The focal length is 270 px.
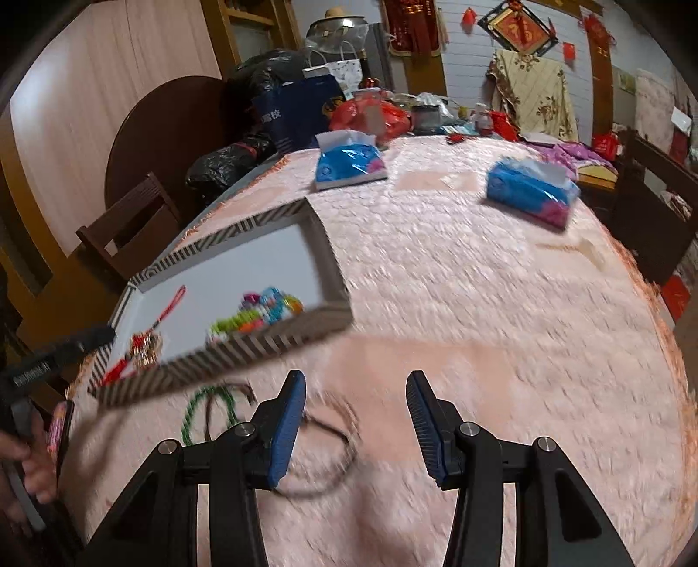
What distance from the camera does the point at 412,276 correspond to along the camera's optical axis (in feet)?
0.856

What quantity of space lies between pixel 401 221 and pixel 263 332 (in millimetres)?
231

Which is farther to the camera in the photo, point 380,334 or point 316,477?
point 380,334

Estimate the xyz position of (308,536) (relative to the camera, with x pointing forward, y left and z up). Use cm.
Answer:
(12.1, 2.7, -14.1)

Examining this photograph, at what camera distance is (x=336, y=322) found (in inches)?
8.75

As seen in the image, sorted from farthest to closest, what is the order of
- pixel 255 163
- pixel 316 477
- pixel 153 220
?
1. pixel 255 163
2. pixel 153 220
3. pixel 316 477

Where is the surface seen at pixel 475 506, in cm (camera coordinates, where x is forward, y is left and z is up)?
(4.5, -2.9, -4.6)

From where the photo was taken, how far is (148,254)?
699mm

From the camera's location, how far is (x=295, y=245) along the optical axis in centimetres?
34.0

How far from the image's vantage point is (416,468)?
0.143 m

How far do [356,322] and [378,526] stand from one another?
164 millimetres

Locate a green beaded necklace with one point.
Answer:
(191, 410)

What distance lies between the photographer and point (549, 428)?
0.436ft

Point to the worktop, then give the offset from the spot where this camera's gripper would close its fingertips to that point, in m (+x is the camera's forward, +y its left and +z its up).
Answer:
(480, 305), offset (0.089, -0.113, 0.040)

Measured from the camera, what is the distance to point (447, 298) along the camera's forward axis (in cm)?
23.2

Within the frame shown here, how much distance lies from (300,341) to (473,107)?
2.933 meters

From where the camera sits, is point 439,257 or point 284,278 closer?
point 439,257

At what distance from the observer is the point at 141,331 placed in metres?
0.293

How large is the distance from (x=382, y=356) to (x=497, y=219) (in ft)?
0.827
